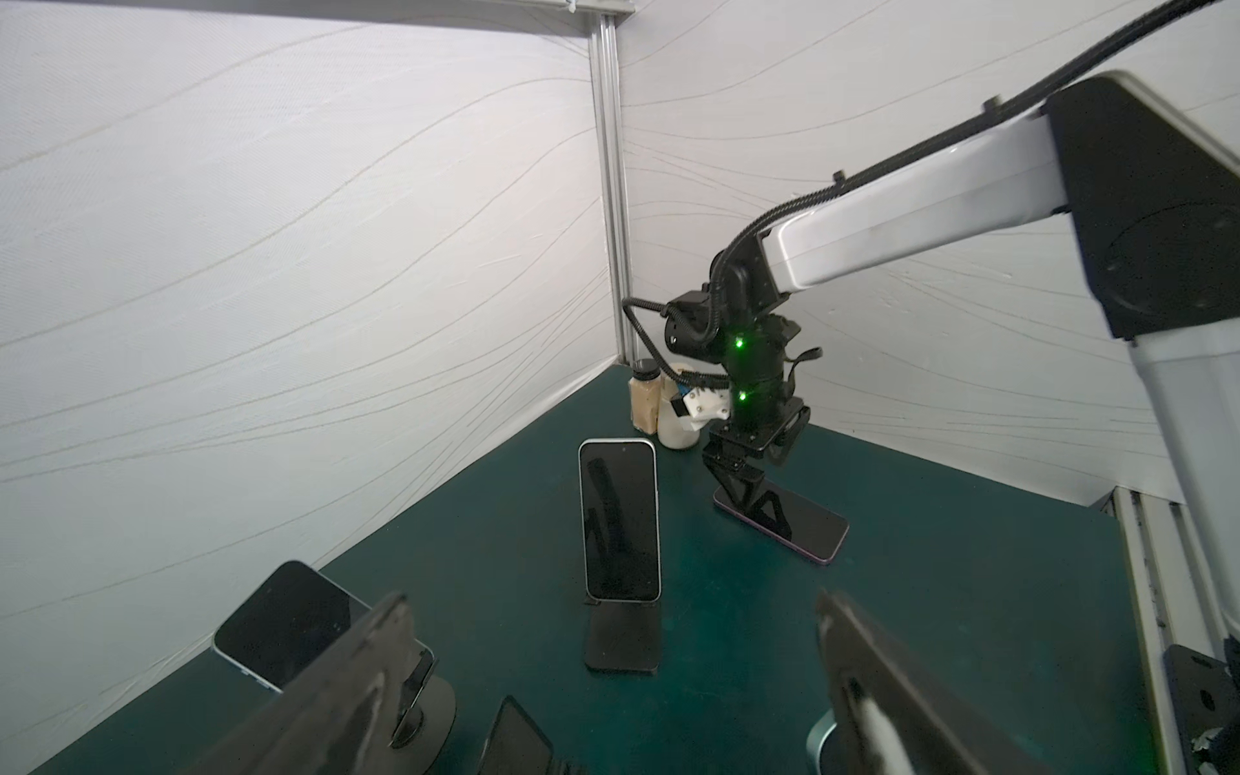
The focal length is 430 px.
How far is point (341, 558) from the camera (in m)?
0.552
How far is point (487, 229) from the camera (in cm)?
62.3
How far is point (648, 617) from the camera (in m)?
0.436
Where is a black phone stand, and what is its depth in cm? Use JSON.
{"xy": [626, 625], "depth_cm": 43.2}
